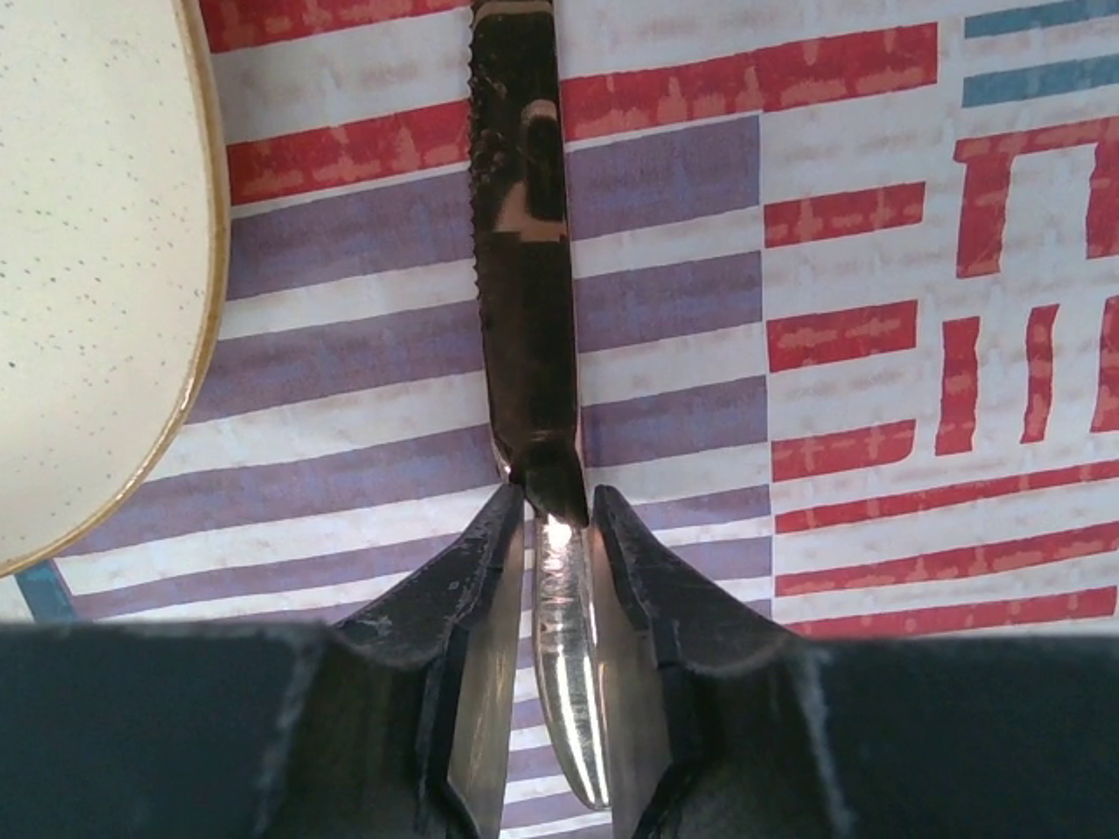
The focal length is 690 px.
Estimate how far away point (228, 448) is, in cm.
14.8
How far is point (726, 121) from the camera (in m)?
0.127
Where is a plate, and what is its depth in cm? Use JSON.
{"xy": [114, 193], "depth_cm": 11.6}
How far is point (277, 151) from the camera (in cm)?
12.7
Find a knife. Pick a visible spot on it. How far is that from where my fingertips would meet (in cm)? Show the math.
Where the fingertips would meet: pixel (556, 496), depth ≈ 14.9 cm
Knife: pixel (518, 184), depth ≈ 12.7 cm
Ahead = object depth - fingertip depth = 12.7 - 14.9 = -2.2 cm
Right of the fingertips ≈ -0.7 cm
Down from the fingertips ≈ -6.1 cm
Total distance = √(ahead² + right² + down²) = √((-2.2)² + (-0.7)² + (-6.1)²) = 6.5 cm
